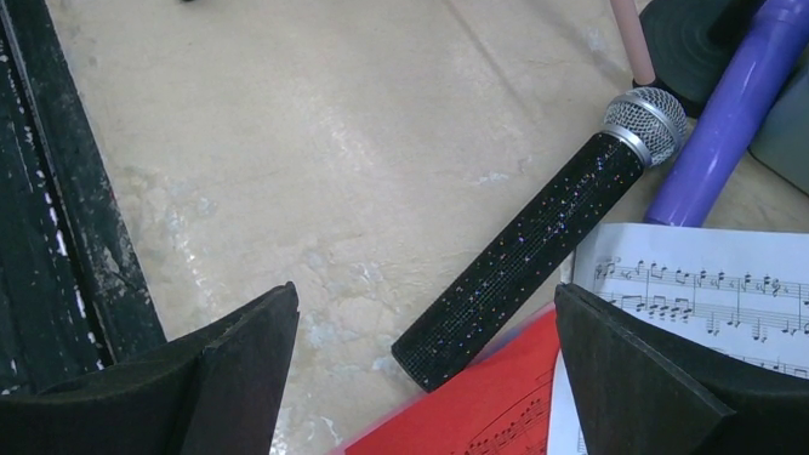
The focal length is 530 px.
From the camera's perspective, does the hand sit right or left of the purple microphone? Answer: left
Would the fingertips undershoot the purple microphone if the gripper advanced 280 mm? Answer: No.
